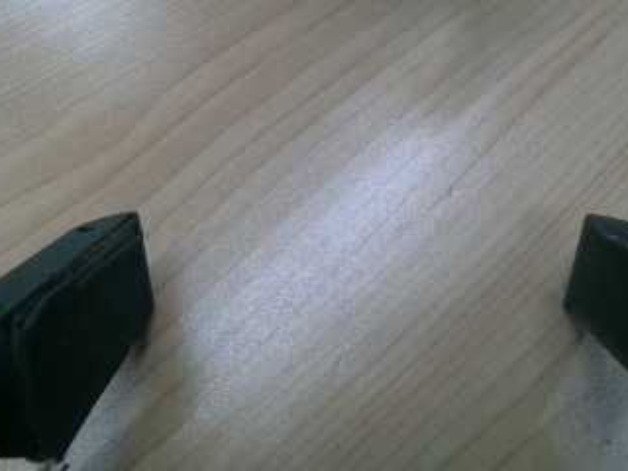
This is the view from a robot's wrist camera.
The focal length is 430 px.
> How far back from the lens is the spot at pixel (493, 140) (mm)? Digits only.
113
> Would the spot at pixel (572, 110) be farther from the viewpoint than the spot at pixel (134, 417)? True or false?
True
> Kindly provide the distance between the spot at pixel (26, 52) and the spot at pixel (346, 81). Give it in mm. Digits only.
95
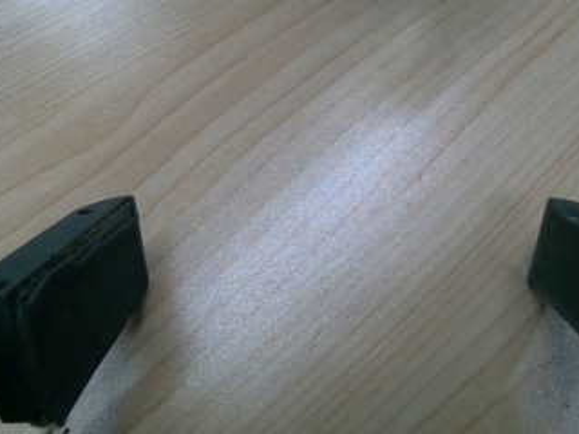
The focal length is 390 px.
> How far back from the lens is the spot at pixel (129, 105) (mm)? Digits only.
119
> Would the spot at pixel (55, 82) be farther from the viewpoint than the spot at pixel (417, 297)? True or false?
True
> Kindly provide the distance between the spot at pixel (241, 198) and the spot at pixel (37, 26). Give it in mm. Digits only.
94
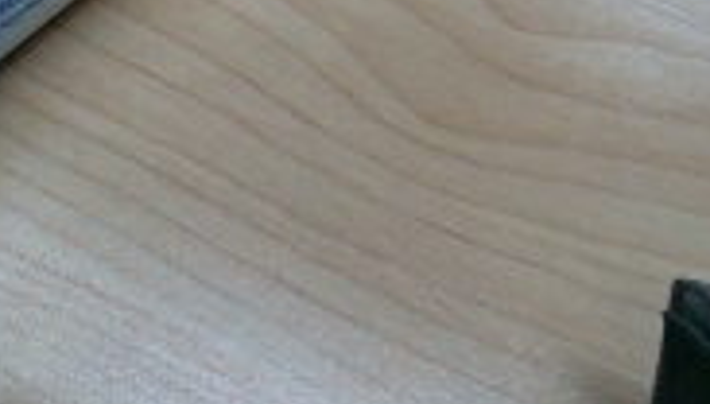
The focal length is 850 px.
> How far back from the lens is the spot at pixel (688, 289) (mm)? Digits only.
88
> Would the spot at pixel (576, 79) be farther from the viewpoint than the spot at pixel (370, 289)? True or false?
True
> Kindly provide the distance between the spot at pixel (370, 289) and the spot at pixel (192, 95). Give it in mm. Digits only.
42
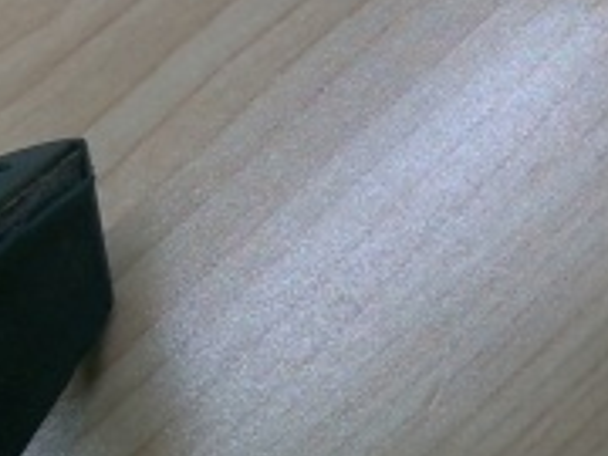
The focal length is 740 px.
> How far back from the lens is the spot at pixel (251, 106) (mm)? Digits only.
109
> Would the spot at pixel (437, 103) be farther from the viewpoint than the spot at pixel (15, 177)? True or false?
True
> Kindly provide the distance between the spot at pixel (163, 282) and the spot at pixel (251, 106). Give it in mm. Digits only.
28
